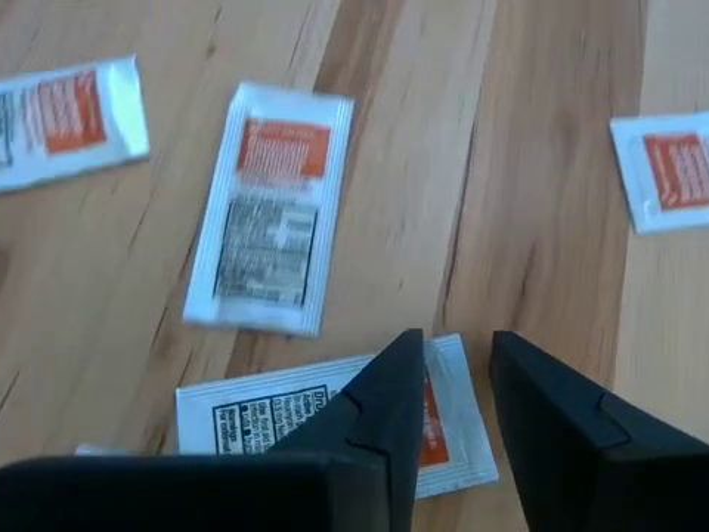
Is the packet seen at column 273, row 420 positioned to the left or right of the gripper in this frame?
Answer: Left.
